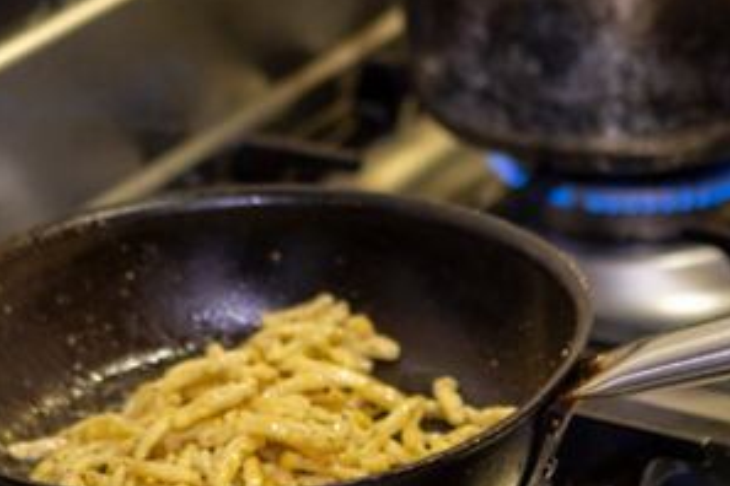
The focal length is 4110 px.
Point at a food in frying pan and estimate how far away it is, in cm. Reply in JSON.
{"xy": [264, 418], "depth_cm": 148.6}
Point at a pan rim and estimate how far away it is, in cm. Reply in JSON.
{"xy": [244, 200], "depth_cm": 159.9}
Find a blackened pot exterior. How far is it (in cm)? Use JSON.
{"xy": [613, 11], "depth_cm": 165.4}
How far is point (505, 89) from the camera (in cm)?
168.4
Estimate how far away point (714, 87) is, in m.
1.681
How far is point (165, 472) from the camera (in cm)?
145.3
